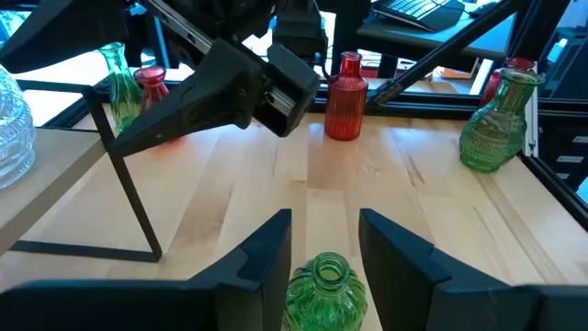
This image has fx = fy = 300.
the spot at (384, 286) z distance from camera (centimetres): 8.2
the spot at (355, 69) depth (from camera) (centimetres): 43.0
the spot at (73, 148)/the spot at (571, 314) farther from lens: spot at (73, 148)
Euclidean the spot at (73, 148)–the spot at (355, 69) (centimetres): 35.8
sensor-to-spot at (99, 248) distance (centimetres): 29.7
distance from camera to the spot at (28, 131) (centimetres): 15.5
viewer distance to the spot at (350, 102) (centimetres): 43.7
